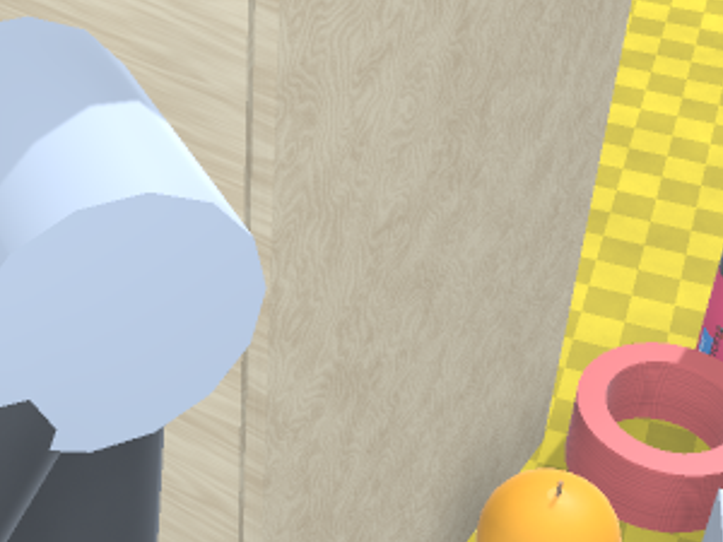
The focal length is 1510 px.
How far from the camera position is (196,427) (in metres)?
0.561

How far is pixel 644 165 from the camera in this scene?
1.159 metres

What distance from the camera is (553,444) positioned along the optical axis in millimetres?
923

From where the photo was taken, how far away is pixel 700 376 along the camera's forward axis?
2.996ft

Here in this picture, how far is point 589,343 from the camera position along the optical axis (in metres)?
0.997

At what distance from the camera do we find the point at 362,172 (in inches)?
20.99

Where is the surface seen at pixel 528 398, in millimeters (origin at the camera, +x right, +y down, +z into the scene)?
(94, 72, 856)

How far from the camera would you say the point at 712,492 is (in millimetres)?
857

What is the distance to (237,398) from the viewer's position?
53.9cm

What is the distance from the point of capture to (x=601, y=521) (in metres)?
0.792
